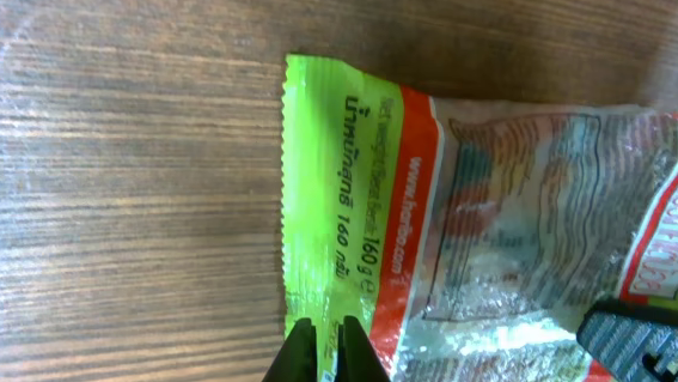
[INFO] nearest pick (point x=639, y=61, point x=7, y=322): point x=7, y=322
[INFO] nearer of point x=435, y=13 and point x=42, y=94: point x=42, y=94
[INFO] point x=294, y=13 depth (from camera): 9 centimetres
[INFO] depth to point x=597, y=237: 11 centimetres
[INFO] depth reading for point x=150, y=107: 9 centimetres
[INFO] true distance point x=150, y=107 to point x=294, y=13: 4 centimetres
